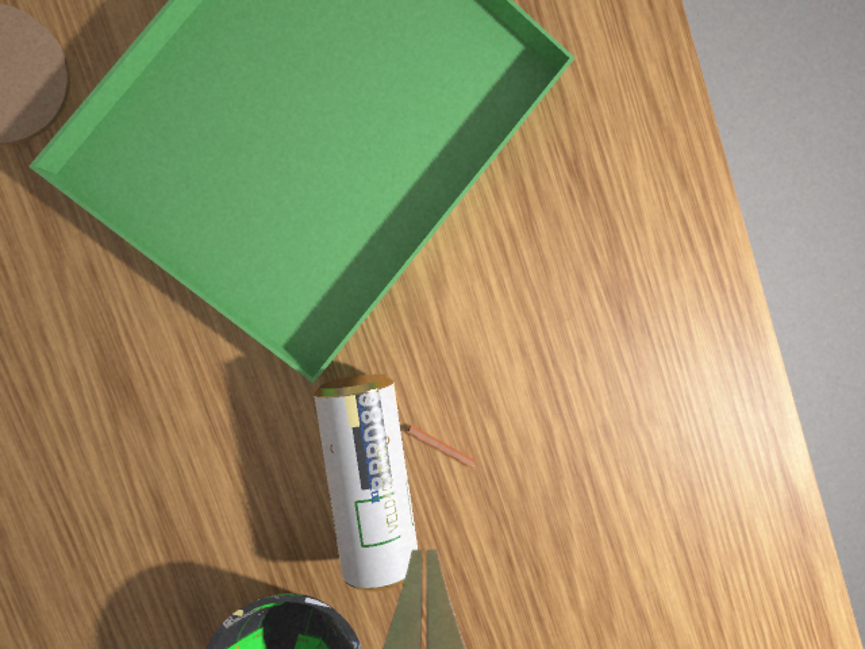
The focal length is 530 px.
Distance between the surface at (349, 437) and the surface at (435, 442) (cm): 8 cm
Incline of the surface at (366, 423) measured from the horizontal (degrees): 13°
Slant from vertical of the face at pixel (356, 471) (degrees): 79°
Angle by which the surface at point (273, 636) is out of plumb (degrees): 90°
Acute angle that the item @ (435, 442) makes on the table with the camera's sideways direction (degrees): 30°
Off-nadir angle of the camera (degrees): 7°
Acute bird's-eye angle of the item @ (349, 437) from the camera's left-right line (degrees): 82°
